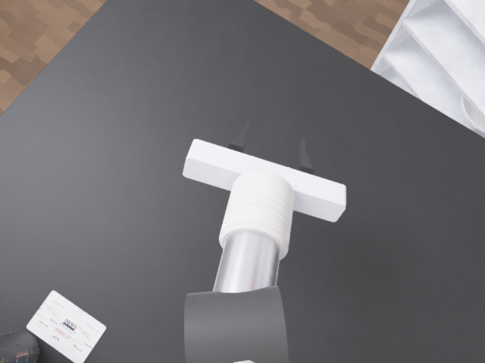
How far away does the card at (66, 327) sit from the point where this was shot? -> The depth is 52.3 centimetres.
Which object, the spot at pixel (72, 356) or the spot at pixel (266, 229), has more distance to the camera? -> The spot at pixel (72, 356) is more distant.
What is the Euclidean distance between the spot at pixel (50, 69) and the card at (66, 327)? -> They're about 36.7 centimetres apart.
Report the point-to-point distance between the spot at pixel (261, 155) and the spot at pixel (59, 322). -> Roughly 33.9 centimetres in a straight line.
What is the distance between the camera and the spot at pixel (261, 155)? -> Depth: 58.4 centimetres.
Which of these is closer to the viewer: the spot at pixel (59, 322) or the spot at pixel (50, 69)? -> The spot at pixel (59, 322) is in front.
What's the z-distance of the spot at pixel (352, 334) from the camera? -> Looks like 52.3 centimetres.
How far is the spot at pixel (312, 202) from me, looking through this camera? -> 36.7 centimetres or so.
